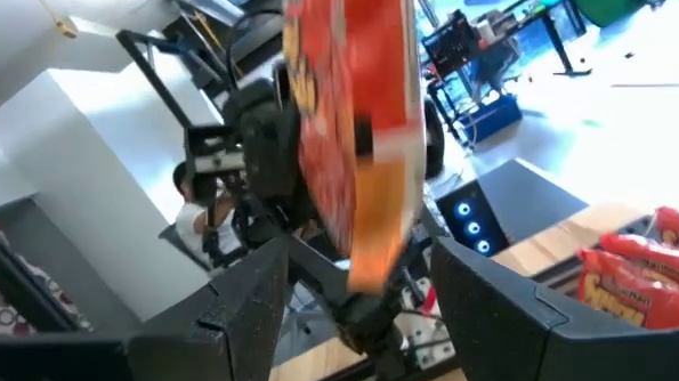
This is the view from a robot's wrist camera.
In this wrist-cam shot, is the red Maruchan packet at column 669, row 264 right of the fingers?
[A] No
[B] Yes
[B] Yes
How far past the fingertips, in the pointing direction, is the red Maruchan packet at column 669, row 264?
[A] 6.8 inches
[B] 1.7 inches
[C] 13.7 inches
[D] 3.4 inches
[A] 6.8 inches
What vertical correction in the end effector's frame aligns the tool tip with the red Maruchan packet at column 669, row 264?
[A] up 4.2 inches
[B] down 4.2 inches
[B] down 4.2 inches
